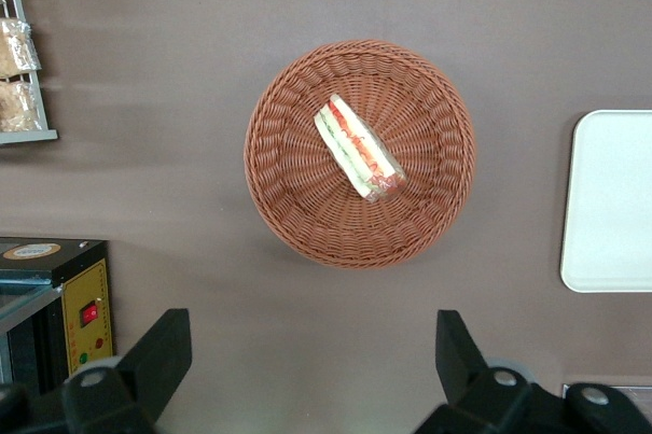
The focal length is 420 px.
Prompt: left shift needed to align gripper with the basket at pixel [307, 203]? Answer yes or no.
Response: Yes.

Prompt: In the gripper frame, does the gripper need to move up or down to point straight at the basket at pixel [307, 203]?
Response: Down.

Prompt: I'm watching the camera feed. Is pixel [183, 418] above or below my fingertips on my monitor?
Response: Below.

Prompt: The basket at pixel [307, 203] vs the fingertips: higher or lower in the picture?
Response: Higher.

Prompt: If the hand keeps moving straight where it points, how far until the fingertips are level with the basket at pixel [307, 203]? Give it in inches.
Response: 16.5 inches.

